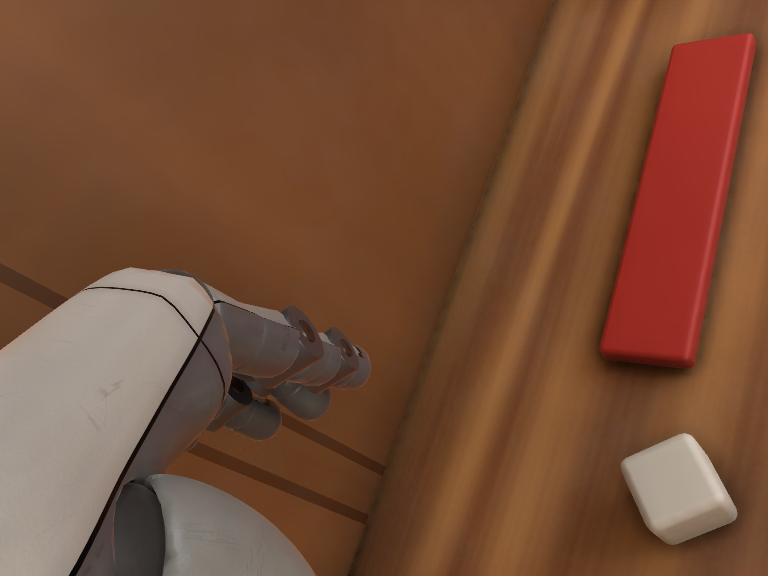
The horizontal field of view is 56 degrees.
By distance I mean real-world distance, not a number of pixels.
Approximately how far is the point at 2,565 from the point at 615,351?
0.945 ft

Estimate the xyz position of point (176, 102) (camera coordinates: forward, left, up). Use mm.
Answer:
(260, 75, 67)

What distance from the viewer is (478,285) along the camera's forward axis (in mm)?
398

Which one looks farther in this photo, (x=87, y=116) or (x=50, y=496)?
(x=87, y=116)

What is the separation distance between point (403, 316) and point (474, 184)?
0.094m

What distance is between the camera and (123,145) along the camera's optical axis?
0.246 m

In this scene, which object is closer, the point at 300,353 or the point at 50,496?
the point at 50,496

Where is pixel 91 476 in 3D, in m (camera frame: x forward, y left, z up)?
(0.088, 0.035, -0.023)

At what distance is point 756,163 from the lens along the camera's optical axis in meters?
0.341

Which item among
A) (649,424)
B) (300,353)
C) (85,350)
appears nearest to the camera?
(85,350)

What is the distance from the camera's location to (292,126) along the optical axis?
0.998 ft

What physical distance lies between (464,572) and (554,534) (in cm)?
4.5

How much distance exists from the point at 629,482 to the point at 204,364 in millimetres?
206

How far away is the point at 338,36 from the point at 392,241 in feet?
0.328

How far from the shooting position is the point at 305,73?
1.009 ft

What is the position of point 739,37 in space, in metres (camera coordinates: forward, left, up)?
(0.364, -0.179, 0.126)

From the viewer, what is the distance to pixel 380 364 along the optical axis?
0.361 metres

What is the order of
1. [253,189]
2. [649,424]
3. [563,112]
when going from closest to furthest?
1. [253,189]
2. [649,424]
3. [563,112]

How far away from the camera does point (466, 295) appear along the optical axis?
1.309ft

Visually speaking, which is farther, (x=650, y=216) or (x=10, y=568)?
(x=650, y=216)

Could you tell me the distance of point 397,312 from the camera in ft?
1.209

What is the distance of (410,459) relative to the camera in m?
0.369

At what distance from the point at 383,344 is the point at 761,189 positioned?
19.1 centimetres
